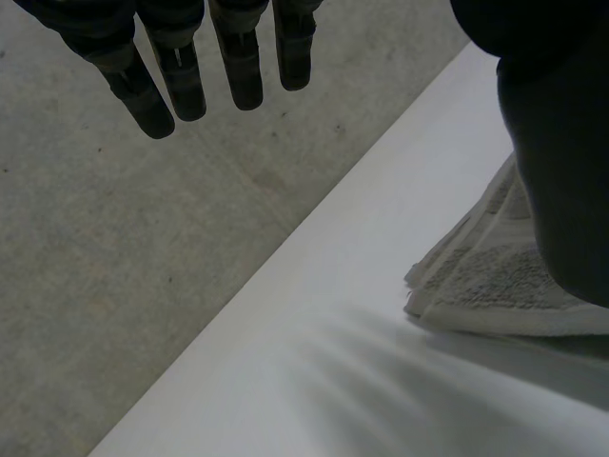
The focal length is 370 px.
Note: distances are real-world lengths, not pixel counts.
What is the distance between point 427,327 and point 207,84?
1.778 feet

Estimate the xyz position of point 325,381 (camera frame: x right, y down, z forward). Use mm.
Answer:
(17, 126, 314)

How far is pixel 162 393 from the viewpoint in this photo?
1.813 feet

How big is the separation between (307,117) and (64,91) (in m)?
0.396

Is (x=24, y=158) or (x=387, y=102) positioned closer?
(x=24, y=158)

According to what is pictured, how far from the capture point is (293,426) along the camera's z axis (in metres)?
0.302

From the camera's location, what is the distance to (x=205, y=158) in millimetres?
634

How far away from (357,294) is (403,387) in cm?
13.6

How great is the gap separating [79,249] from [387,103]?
2.078 feet

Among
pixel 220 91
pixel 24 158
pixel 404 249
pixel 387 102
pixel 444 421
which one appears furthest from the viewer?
pixel 387 102

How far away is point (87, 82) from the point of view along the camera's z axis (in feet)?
1.832

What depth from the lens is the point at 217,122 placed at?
64.0 centimetres

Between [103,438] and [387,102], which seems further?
[387,102]

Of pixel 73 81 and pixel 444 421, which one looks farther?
pixel 73 81

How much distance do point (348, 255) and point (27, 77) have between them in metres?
0.519

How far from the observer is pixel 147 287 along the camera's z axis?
0.605m

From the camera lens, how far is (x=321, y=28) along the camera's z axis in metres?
0.712

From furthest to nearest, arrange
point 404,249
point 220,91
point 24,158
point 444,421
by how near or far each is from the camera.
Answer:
point 220,91
point 24,158
point 404,249
point 444,421

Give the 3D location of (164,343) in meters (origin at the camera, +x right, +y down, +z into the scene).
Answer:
(-0.235, 0.186, 0.618)

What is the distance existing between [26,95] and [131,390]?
473mm

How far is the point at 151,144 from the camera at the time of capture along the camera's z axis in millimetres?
599

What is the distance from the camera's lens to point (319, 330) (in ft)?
1.244

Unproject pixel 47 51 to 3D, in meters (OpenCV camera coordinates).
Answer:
(-0.374, -0.261, 0.536)
